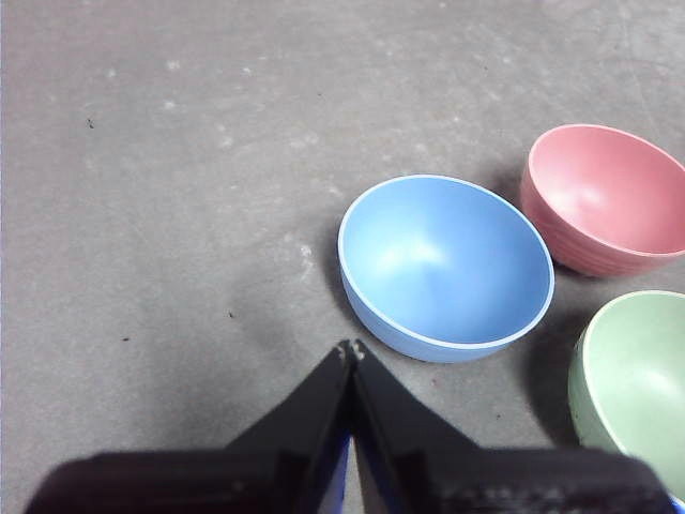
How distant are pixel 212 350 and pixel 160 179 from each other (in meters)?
0.188

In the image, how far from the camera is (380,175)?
19.28 inches

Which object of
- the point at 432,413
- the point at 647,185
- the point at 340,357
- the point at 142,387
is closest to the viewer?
the point at 432,413

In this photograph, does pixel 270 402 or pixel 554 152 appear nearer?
pixel 270 402

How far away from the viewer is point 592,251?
37.0 centimetres

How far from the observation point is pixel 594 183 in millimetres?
476

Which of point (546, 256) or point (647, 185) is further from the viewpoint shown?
point (647, 185)

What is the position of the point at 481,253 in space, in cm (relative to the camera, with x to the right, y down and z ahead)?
(10.5, -0.4, 39.0)

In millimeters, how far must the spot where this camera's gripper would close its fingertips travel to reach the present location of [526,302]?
234

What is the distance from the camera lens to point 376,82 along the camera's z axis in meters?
0.589

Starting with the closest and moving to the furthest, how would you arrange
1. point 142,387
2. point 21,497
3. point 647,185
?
point 21,497 < point 142,387 < point 647,185

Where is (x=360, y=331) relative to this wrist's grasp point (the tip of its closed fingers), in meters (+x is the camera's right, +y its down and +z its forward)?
(0.007, 0.030, 0.244)

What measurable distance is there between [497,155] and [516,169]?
0.026m

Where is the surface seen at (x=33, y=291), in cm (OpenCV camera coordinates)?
(-23.8, 2.6, 36.7)

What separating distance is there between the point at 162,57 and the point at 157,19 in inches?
3.46

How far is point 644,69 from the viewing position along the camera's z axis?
67.8 centimetres

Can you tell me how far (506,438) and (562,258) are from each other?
0.155 m

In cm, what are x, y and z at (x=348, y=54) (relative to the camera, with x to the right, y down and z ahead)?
(-0.3, -26.0, 62.2)

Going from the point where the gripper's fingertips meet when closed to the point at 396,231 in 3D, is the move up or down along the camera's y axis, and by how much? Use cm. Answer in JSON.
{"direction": "up", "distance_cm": 4.8}

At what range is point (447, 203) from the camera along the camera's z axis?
15.54 inches

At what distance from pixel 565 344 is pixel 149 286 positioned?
1.087 ft

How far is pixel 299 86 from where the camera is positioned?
1.862ft

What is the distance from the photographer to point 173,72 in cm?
55.8

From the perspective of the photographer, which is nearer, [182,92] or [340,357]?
[340,357]

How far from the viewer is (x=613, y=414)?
1.159 ft

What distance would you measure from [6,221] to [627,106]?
684 millimetres

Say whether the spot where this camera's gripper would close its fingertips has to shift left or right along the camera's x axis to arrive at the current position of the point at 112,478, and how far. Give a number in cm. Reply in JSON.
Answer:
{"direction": "left", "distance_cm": 2.6}
